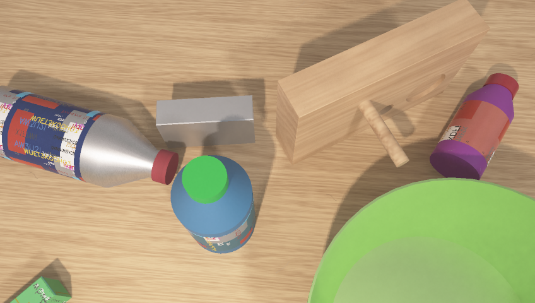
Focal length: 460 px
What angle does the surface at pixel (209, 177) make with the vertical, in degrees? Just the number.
90

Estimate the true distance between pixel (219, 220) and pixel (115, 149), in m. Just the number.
0.13

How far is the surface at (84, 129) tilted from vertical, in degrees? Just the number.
83

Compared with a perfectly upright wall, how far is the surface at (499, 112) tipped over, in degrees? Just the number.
75

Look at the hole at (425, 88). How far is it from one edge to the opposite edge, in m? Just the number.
0.04

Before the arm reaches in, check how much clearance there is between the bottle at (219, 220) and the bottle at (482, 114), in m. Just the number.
0.17

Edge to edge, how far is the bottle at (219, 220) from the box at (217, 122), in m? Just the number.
0.05

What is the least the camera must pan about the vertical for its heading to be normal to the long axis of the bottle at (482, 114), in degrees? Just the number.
55

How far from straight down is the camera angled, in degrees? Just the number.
21

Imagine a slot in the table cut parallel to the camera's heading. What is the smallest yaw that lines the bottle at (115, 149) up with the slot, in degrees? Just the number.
73

